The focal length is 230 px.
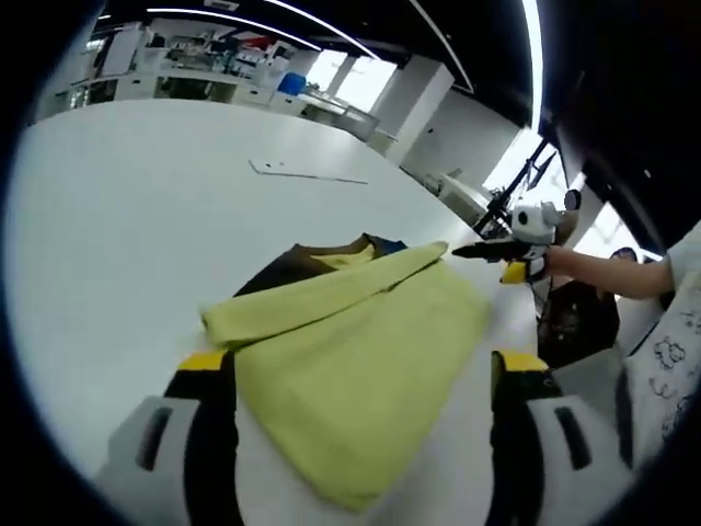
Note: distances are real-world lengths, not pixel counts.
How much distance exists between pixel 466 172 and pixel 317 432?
519.2cm

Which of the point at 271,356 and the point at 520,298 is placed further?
the point at 520,298

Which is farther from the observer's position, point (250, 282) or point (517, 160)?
point (517, 160)

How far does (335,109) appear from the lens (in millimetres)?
2621

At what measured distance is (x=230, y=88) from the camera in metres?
1.49

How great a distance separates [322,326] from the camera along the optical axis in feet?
0.61

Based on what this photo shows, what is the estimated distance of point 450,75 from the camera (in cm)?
330.1

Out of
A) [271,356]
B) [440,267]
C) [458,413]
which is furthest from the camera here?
[440,267]

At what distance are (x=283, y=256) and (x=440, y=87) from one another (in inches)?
195.61

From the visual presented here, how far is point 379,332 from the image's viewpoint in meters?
0.21

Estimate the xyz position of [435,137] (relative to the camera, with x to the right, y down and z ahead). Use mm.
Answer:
(1706, -2724, 4550)

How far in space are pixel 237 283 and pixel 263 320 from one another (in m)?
0.05

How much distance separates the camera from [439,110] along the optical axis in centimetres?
434.2

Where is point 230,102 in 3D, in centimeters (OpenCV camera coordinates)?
(-118.9, -142.0, 150.9)

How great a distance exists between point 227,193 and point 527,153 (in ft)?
17.37

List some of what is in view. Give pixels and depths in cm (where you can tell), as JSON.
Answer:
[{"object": "white table", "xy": [122, 219]}, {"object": "yellow garment", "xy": [351, 362], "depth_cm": 17.4}]

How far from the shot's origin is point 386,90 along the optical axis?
4.46 metres

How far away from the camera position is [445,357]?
22.9 cm
